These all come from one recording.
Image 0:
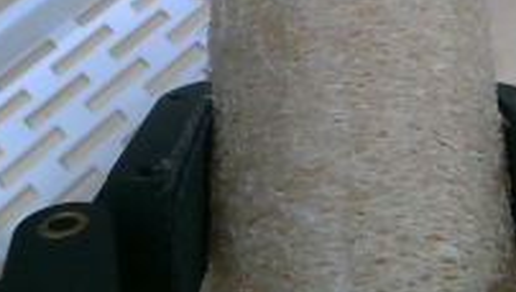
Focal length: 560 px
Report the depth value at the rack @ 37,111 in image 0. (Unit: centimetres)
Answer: 17.2 centimetres
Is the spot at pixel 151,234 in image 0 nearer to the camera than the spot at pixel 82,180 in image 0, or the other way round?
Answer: the spot at pixel 151,234 in image 0
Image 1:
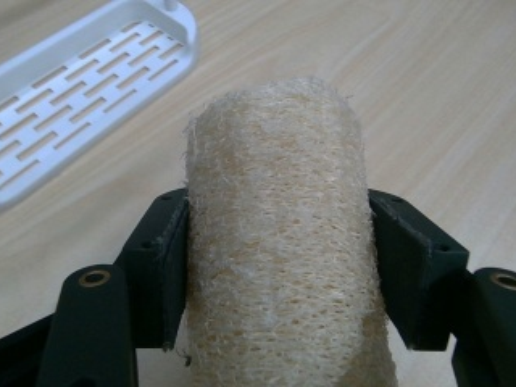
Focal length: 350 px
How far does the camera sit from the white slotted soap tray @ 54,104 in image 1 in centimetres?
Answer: 18.8 centimetres
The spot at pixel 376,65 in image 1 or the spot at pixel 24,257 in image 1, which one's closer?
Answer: the spot at pixel 24,257 in image 1
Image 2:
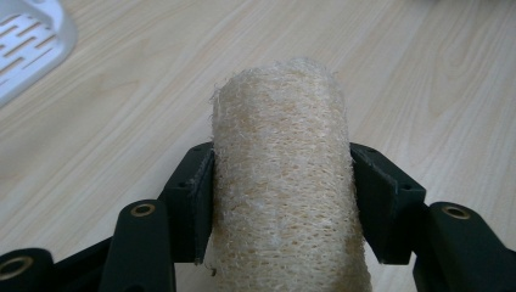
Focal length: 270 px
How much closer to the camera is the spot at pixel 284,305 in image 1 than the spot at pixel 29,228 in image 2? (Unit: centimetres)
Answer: 6.9 centimetres
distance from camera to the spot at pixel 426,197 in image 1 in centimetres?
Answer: 17.6 centimetres
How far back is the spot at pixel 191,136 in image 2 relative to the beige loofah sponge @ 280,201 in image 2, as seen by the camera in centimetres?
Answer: 9.3 centimetres
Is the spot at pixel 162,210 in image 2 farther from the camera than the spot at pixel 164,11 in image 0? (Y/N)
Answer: N
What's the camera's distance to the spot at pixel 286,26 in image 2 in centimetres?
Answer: 19.8 centimetres
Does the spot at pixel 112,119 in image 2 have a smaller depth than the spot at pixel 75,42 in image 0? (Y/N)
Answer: Y
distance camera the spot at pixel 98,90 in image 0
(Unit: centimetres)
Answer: 17.2 centimetres
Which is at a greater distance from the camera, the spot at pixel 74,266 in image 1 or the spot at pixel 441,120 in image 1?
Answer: the spot at pixel 441,120 in image 1
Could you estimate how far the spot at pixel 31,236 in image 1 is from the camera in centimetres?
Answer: 15.6 centimetres
